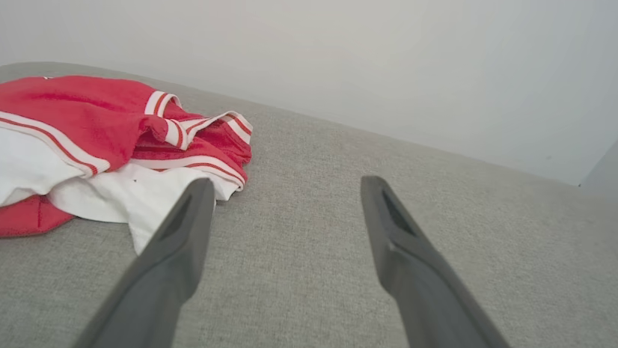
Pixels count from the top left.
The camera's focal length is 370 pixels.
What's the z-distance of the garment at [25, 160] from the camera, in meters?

0.225 meters.

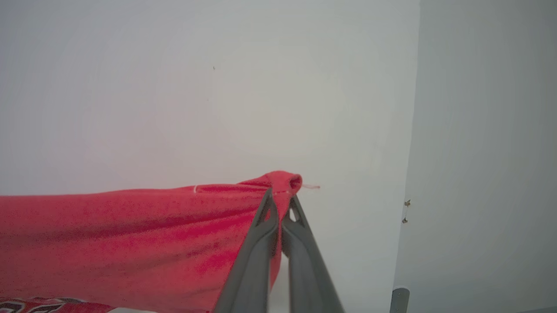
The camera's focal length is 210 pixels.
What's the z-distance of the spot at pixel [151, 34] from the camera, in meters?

0.347 meters.

